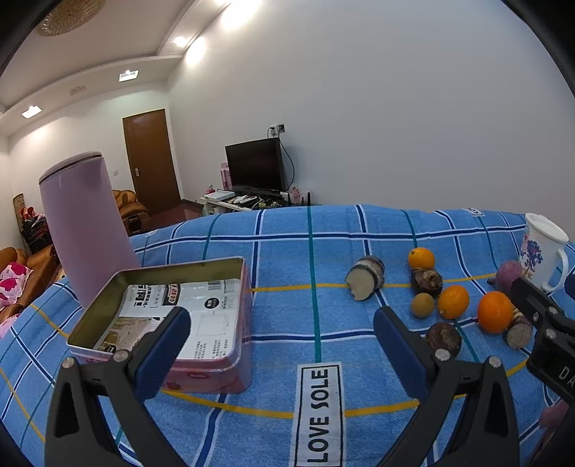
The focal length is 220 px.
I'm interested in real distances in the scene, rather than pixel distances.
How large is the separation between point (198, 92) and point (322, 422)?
3.371 metres

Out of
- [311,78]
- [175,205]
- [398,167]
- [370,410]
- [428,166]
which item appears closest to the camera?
[370,410]

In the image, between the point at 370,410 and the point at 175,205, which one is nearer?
the point at 370,410

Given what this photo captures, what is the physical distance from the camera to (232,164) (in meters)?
2.081

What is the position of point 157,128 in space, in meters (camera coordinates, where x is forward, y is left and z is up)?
(3.307, 2.388, 2.255)

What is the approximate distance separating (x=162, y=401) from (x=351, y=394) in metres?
0.159

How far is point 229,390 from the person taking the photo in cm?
14.6

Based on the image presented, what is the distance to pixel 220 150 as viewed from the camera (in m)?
2.434

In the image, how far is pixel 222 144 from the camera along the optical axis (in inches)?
92.67

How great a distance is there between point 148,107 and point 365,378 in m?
4.791

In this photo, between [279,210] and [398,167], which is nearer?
[279,210]

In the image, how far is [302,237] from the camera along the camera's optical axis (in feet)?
1.024

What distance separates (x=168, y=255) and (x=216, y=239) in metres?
0.093

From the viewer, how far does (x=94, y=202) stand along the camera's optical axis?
8.48 inches

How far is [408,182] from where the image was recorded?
110.1 centimetres

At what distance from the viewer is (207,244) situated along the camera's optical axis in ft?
1.074

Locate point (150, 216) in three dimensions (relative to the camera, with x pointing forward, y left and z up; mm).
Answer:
(3656, 2494, 563)

